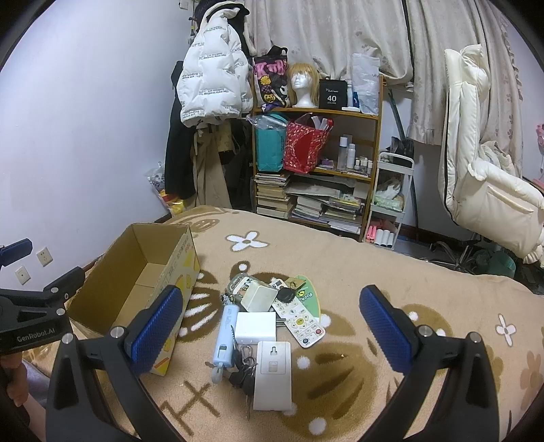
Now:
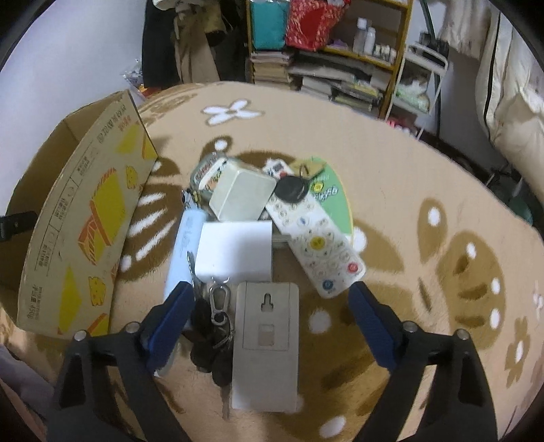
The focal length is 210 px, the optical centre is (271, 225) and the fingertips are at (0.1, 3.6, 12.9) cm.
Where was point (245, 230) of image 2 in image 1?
[261, 316]
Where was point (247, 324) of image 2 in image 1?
[263, 361]
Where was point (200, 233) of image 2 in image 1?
[236, 317]
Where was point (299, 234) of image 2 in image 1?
[290, 318]
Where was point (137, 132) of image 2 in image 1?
[192, 253]
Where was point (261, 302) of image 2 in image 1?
[270, 350]
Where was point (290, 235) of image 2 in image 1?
[285, 318]
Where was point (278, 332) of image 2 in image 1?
[279, 365]
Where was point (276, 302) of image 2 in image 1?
[278, 350]
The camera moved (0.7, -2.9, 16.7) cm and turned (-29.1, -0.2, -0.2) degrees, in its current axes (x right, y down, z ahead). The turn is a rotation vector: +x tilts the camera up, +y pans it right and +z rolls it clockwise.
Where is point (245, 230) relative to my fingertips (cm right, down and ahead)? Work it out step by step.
Match in image 1: (261, 316)
Lens distortion: too large to triangulate
Depth by eye ≈ 17.6 cm
Right of the camera = (x − centre x) × depth ÷ focal length = (245 − 271) × 17.6 ÷ 210 = -2.2 cm
Down from the camera = (y − centre y) × depth ÷ focal length = (230 − 225) × 17.6 ÷ 210 = 0.4 cm
Offset = (right, down, depth) − fingertips = (-2.2, 0.4, 17.6) − (0.1, 3.6, 12.9) = (-2.3, -3.2, 4.7) cm
Between the fingers? no
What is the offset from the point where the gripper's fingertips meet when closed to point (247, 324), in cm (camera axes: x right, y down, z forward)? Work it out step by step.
Match in image 1: (263, 361)
Lens distortion: too large to triangulate
Depth by eye ≈ 14.6 cm
Right of the camera ≈ -1.9 cm
Down from the camera ≈ 7.5 cm
Offset = (right, down, depth) − fingertips = (-1.9, 7.5, 14.6) − (0.1, 3.6, 12.9) = (-2.0, 3.9, 1.7) cm
Between the fingers? no
